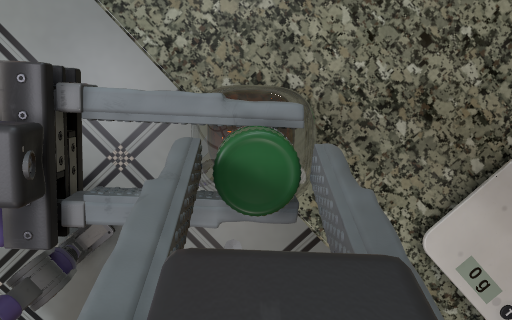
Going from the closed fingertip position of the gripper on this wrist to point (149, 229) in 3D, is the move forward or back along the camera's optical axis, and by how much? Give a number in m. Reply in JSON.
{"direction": "back", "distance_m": 0.064}

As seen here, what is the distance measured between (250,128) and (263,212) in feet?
0.113

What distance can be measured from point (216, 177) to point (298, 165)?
3.3 cm

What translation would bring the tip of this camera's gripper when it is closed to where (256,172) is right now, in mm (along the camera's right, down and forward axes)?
(0, 6, -11)

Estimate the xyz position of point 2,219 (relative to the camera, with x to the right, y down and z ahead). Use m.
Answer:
(-0.110, 0.026, 0.172)

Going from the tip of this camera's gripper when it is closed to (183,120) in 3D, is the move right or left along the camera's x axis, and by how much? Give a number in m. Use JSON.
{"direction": "left", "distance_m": 0.033}

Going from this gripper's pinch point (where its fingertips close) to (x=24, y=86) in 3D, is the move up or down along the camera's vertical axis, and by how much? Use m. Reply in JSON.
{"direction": "up", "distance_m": 0.030}

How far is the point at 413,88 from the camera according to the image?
1.448 feet

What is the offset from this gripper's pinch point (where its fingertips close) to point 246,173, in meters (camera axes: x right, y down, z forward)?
(-0.004, 0.006, -0.011)

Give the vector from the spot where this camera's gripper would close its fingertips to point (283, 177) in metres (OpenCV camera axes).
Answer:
(0.011, 0.008, -0.010)

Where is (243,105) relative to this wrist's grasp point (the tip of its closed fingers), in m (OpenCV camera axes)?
(-0.006, -0.024, 0.010)

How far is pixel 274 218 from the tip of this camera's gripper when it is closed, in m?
0.034

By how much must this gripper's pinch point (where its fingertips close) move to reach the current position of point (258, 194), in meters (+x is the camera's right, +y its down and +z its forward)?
(0.001, 0.014, -0.009)

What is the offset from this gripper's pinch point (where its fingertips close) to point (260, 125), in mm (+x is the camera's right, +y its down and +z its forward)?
(2, -15, 11)

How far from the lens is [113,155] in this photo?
1263mm

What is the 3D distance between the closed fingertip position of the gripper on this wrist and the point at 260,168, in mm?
12

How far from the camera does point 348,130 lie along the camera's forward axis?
446mm

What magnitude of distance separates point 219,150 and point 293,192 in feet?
0.113

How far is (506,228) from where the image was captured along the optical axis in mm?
450

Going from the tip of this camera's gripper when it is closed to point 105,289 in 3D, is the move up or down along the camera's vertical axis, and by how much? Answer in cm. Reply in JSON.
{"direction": "down", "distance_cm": 2.8}
